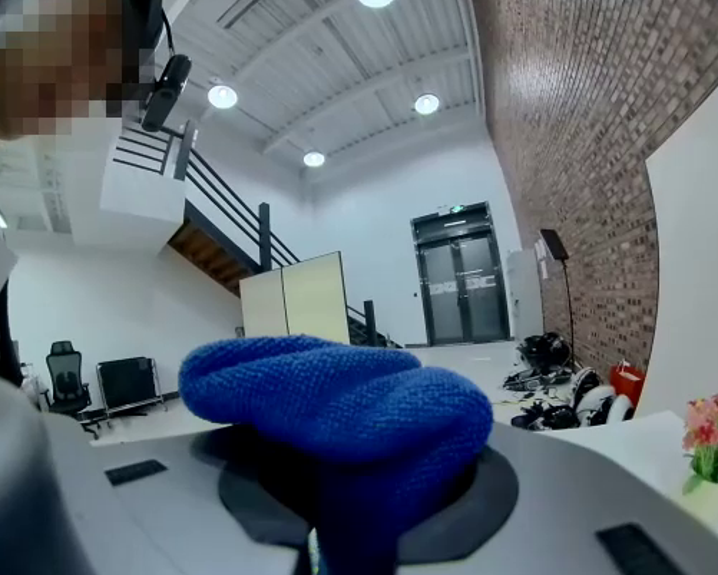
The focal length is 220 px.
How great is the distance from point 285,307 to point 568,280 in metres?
3.630

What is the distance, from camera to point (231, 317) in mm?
4214

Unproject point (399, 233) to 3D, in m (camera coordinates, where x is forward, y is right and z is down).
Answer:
(5.369, 1.009, -1.392)

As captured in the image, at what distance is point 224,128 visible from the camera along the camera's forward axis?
13.671 feet

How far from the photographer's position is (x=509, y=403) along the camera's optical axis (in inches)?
66.96

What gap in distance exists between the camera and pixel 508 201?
4.106m

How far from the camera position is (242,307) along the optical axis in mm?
3041

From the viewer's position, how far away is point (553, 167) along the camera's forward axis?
1.812 metres

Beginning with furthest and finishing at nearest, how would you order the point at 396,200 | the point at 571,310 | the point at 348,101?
the point at 396,200
the point at 348,101
the point at 571,310

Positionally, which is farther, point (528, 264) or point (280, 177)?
point (280, 177)

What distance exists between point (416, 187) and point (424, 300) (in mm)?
2878

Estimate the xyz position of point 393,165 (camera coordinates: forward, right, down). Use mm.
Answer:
(5399, 889, -3295)

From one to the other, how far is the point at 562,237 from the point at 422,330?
11.971ft

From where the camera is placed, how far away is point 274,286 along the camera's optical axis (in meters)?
2.819

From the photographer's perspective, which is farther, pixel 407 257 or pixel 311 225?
pixel 311 225

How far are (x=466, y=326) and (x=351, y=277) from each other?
3.234 m

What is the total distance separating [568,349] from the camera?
6.764ft
